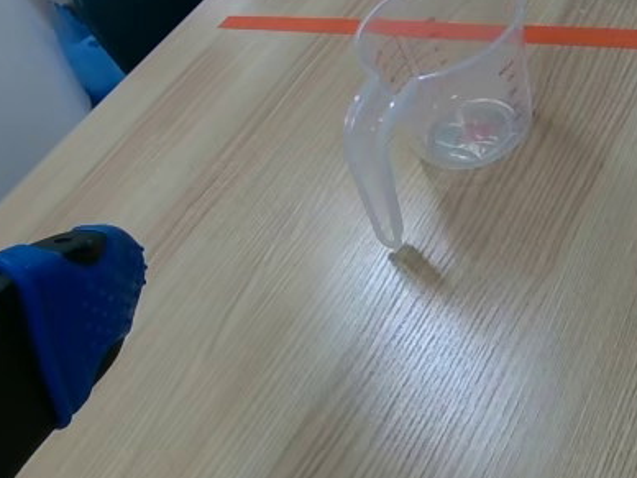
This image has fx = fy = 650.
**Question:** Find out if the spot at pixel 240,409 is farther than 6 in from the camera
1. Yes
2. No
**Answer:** 1. Yes

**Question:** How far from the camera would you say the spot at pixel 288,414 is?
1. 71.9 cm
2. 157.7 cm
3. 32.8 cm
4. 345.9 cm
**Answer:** 3. 32.8 cm

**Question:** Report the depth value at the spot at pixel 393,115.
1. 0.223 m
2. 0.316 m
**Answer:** 2. 0.316 m

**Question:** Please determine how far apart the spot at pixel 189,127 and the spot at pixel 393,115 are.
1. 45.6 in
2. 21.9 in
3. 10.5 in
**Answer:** 3. 10.5 in

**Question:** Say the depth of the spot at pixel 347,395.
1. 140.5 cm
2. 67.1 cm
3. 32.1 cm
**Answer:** 3. 32.1 cm

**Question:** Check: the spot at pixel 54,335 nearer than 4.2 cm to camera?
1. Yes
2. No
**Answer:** 2. No

